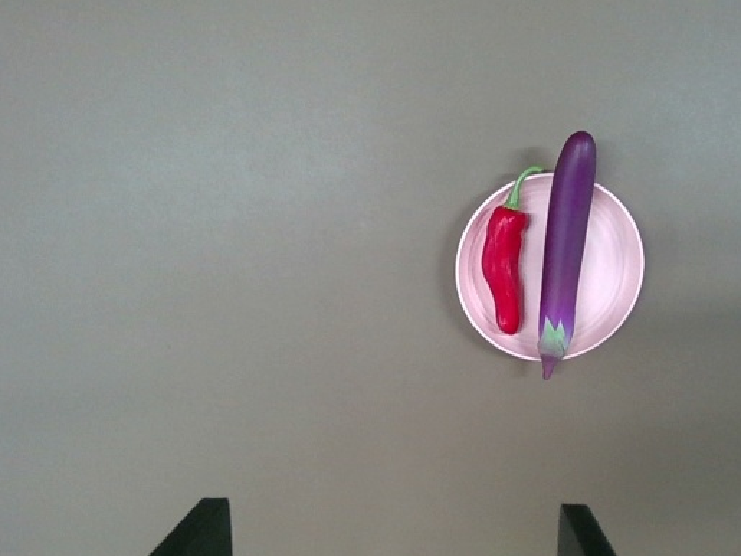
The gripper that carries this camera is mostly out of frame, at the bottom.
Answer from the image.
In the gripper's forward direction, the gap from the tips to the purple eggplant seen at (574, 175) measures 37.9cm.
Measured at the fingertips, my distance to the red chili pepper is 43.2cm.
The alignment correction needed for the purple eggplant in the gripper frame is 14.6cm to the right and 17.2cm up.
